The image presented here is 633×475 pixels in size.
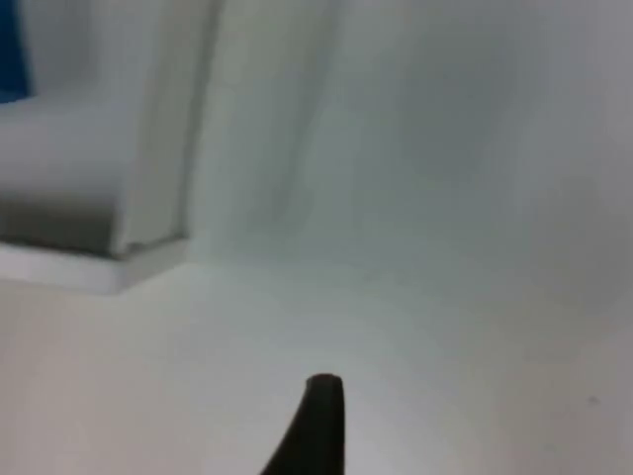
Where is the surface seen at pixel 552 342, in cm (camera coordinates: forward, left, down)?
(26.1, -10.2, 3.8)

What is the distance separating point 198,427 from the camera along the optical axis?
0.270 metres

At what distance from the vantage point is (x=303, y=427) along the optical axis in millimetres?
93

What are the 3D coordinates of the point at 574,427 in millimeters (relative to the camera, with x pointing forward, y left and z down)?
(261, -111, 74)

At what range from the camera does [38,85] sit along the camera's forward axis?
27.4cm

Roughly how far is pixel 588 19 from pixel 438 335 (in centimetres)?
15.0

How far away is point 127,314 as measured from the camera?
27.2cm

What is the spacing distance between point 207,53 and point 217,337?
0.127 m

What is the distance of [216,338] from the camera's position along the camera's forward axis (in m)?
0.270

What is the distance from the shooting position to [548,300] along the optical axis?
261 mm

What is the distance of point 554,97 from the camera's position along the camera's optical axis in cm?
26.0

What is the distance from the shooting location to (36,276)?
218 millimetres

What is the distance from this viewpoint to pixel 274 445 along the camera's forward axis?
0.269 m

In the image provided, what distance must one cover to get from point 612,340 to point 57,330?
0.243m

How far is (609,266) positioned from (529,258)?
3.3 centimetres

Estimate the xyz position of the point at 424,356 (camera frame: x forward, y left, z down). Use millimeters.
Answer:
(264, -48, 45)

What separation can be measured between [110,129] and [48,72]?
0.038 meters

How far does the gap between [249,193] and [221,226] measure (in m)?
0.019
